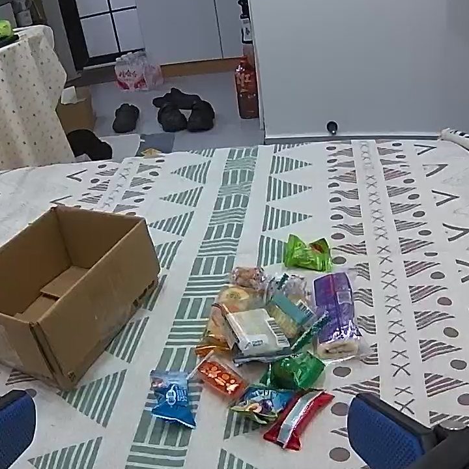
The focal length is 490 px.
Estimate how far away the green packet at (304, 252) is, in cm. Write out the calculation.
Actual span ≈ 5.9 cm
Opposite edges: (284, 249), (331, 257)
Apparent span = √((331 - 284)² + (257 - 249)²) = 48 px
Distance = focal length × actual span / apparent span = 490 × 5.9 / 48 = 60.2 cm
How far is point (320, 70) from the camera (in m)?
1.624
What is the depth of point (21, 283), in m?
0.591
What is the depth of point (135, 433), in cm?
44.1
